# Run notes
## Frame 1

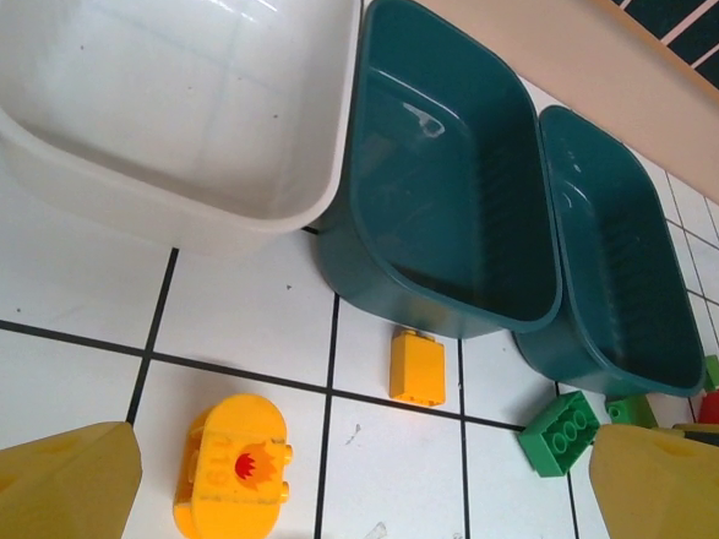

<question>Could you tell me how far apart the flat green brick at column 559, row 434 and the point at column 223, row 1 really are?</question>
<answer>383 mm</answer>
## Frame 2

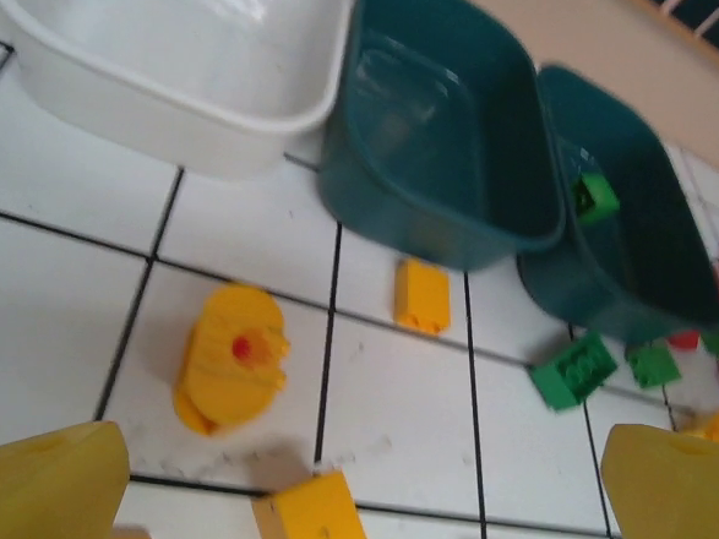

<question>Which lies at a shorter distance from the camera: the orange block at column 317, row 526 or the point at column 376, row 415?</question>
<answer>the orange block at column 317, row 526</answer>
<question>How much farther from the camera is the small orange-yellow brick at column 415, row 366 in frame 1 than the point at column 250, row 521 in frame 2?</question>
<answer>88 mm</answer>
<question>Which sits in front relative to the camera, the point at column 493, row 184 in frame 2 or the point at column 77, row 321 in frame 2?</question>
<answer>the point at column 77, row 321 in frame 2</answer>
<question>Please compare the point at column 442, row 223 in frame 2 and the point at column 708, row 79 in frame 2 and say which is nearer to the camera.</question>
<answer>the point at column 442, row 223 in frame 2</answer>
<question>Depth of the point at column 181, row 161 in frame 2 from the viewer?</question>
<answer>265 mm</answer>
